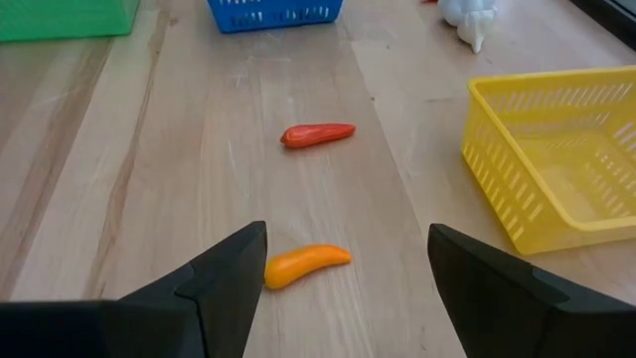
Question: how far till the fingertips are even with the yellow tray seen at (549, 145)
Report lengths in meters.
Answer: 0.145 meters

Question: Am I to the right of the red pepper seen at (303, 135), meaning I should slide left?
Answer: yes

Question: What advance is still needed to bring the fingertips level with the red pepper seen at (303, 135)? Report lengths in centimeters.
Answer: 13.6 centimeters

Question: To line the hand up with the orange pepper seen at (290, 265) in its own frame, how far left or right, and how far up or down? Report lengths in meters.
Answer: 0.026 meters to the left, 0.047 meters down

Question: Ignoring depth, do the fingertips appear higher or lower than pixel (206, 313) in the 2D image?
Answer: higher

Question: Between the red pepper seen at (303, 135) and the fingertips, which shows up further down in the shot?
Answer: the fingertips

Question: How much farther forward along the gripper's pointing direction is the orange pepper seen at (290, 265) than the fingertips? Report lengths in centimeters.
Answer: 5.1 centimeters

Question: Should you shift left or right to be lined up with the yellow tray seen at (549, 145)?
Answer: right

